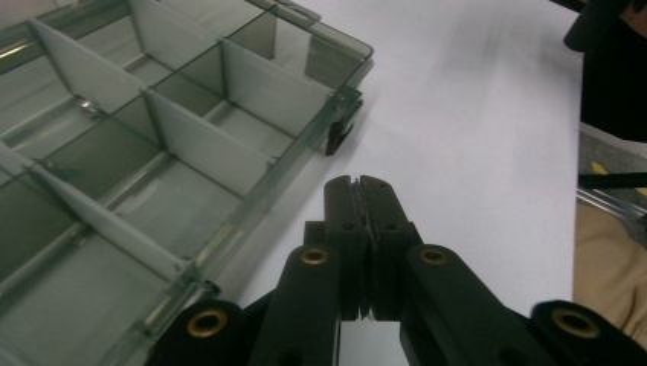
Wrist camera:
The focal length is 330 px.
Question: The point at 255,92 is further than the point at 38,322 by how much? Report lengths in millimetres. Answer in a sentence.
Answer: The camera's distance to the point at 255,92 is greater than its distance to the point at 38,322 by 60mm.

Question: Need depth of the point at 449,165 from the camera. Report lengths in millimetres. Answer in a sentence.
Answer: As far as I can tell, the point at 449,165 is 201mm from the camera.

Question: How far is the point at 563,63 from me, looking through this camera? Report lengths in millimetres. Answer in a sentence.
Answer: Seen from the camera, the point at 563,63 lies at a depth of 293mm.

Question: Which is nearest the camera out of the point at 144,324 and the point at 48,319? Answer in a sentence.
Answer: Of the point at 144,324 and the point at 48,319, the one in front from the camera's view is the point at 144,324.

